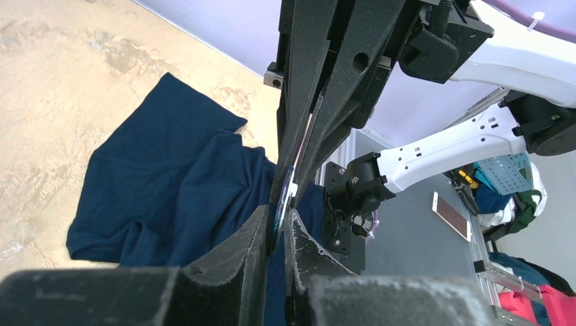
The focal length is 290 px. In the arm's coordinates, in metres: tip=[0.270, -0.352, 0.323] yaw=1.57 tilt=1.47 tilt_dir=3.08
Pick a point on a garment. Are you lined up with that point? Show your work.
Garment: pixel (176, 183)
Going straight down, the gripper lands at: (166, 305)
Gap right in the picture ≈ -0.025 m (measured in the arm's xy plane; from this camera angle, the point appears right of the landing spot)
Gap up in the picture ≈ 0.167 m
Picture right, in the arm's axes = (cos(yaw), sin(yaw)) = (cos(1.57), sin(1.57)) = (0.001, 1.000)
Picture up, in the arm's axes = (-sin(yaw), cos(yaw)) = (-1.000, 0.001)
Move = gap right * picture right + gap up * picture up = -0.025 * (0.001, 1.000) + 0.167 * (-1.000, 0.001) = (-0.167, -0.025) m
Goal = tip + move = (0.270, -0.352) + (-0.167, -0.025) = (0.103, -0.377) m
Length of the move = sqrt((-0.167)^2 + (-0.025)^2) = 0.169 m
Lined up (within 0.02 m)? 0.169 >= 0.02, so no
